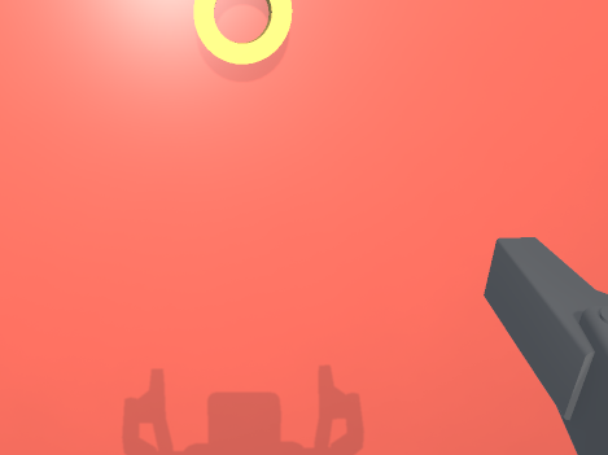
Describe the move, relative to the hand, that would put the fingertips at point <332, 340>. Roughly is fine. Reply in plain English. The fingertips will meet point <332, 340> after a gripper-frame move of 7 cm to the right, 21 cm down and 23 cm forward.
how far do I still have to push forward to be even with the roll of tape seen at <249, 49>
Roughly is fine. Reply in plain English. The roll of tape seen at <249, 49> lies ahead of the gripper tips, along the gripper axis, by 24 cm.
Quick sanity check: is point <140, 139> closer than 10 cm to the end effector tips? No.
Robot self-check: advance 10 cm in gripper direction; still short of point <542, 453>? Yes.
how to center the jaws on point <542, 453>? left or right, up or down, how much
Roughly is fine. Reply in plain English. Aiming the tool tip at point <542, 453> without moving forward requires 24 cm to the right and 31 cm down.
How far do I shift left or right to line up with the roll of tape seen at <249, 49>? Roughly is fine. Reply in plain English. Lining my fingers up with the roll of tape seen at <249, 49> takes a sideways move of 1 cm to the right.
